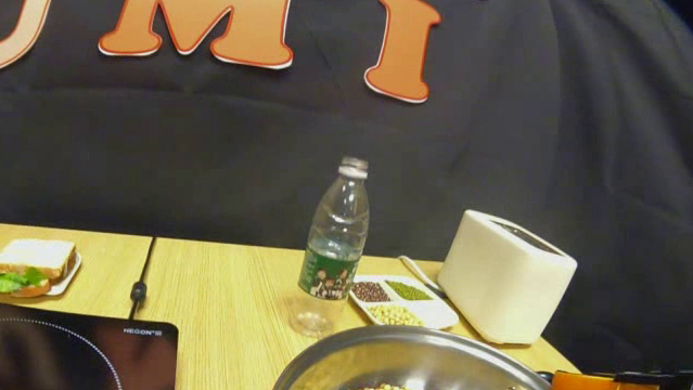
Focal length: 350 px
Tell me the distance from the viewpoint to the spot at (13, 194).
about 448 mm
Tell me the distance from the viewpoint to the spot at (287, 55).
about 575 mm
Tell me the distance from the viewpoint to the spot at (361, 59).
about 620 mm
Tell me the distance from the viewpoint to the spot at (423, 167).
about 717 mm
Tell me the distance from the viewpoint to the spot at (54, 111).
about 442 mm
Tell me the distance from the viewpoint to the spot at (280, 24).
about 553 mm
